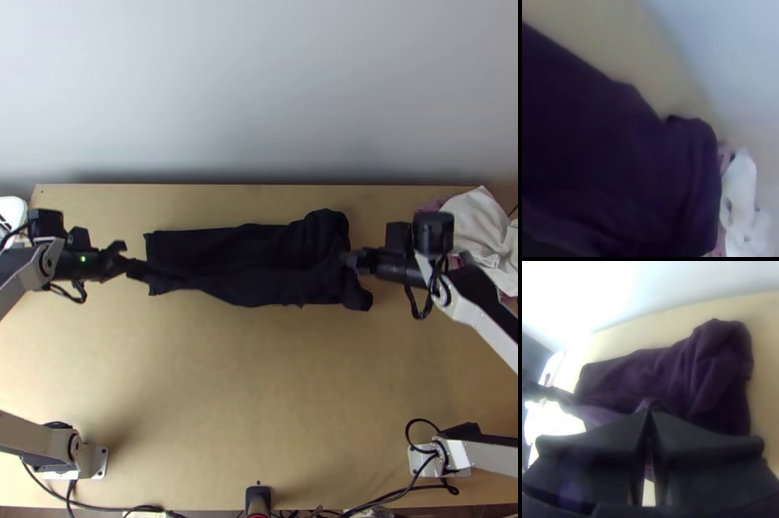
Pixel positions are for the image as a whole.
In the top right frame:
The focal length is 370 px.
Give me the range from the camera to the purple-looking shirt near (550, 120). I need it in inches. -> 9.3 inches.
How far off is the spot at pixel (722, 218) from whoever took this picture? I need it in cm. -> 78.7 centimeters.
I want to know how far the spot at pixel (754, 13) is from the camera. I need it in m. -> 0.672 meters.
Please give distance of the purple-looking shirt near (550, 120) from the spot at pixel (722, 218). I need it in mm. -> 628 millimeters.
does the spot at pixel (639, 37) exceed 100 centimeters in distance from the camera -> No.
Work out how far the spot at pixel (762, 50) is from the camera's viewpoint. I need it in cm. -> 80.3 centimeters.
